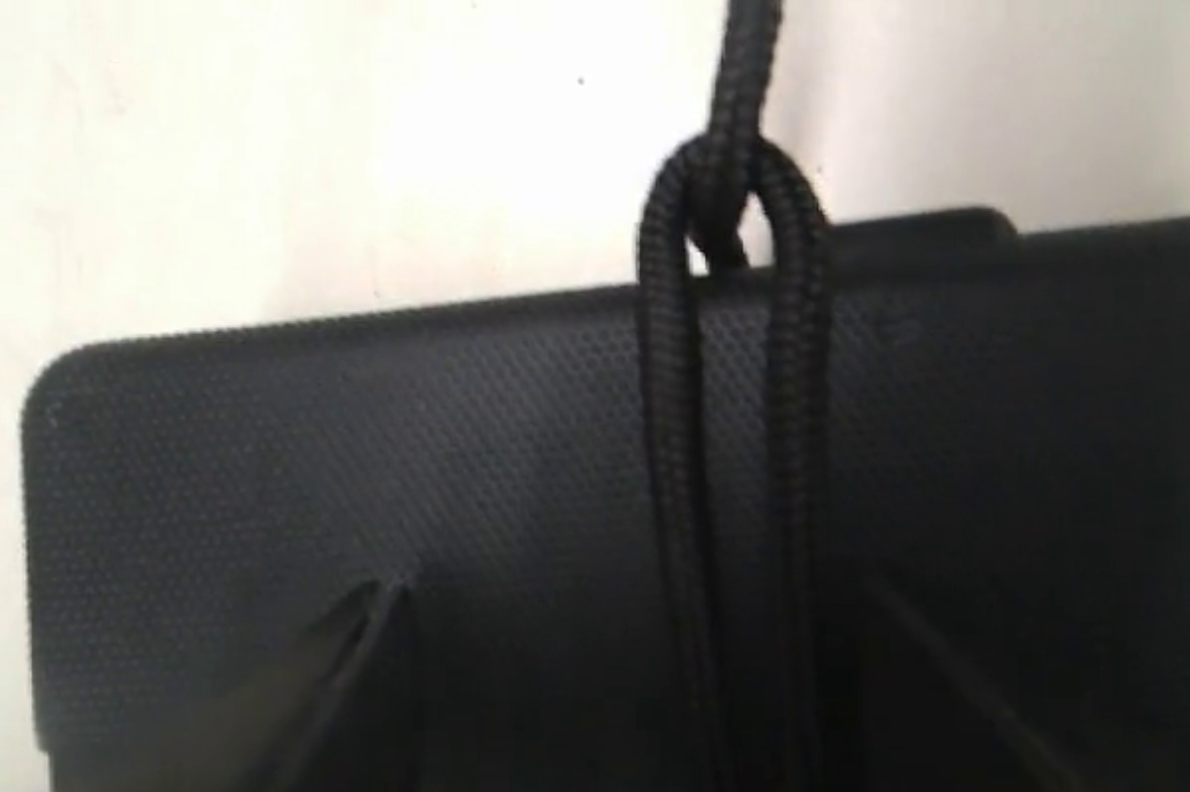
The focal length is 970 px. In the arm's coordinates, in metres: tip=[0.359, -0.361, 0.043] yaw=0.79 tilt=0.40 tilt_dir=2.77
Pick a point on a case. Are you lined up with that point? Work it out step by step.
Case: pixel (300, 477)
Going straight down, the gripper lands at: (652, 682)
Gap right in the picture ≈ -0.048 m
Gap up in the picture ≈ 0.026 m
Picture right, in the arm's axes = (cos(yaw), sin(yaw)) = (cos(0.79), sin(0.79)) = (0.704, 0.710)
Picture up, in the arm's axes = (-sin(yaw), cos(yaw)) = (-0.710, 0.704)
Move = gap right · picture right + gap up · picture up = -0.048 · (0.704, 0.710) + 0.026 · (-0.710, 0.704) = (-0.052, -0.016) m
New position = tip + move = (0.359, -0.361) + (-0.052, -0.016) = (0.307, -0.377) m
Distance to move = √((-0.052)² + (-0.016)²) = 0.054 m
Lined up (within 0.02 m)? 0.054 ≥ 0.02, so no
